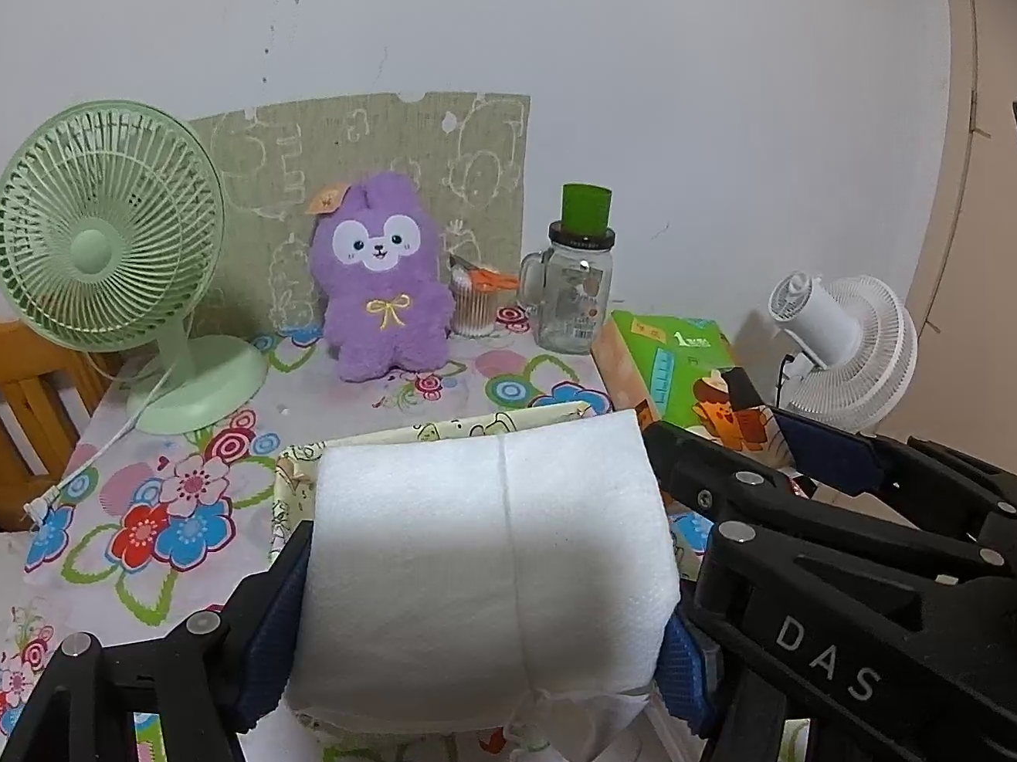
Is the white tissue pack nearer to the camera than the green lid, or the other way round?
The white tissue pack.

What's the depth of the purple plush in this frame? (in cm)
45.0 cm.

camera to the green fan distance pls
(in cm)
24.9 cm.

